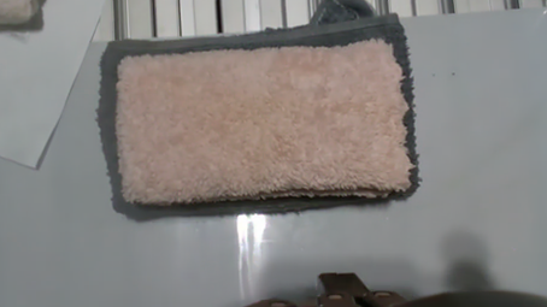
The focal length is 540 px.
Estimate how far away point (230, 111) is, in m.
0.294
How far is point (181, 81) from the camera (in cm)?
29.8
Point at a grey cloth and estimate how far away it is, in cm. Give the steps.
Location: (325, 34)
Edge pixels: (248, 34), (265, 212)
Apparent span = sqrt((265 - 248)^2 + (212 - 34)^2) = 179 px
Actual span ≈ 11.0 cm
Depth = focal length * actual span / apparent span = 540 * 11.0 / 179 = 33.2 cm
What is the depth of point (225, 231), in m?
0.364
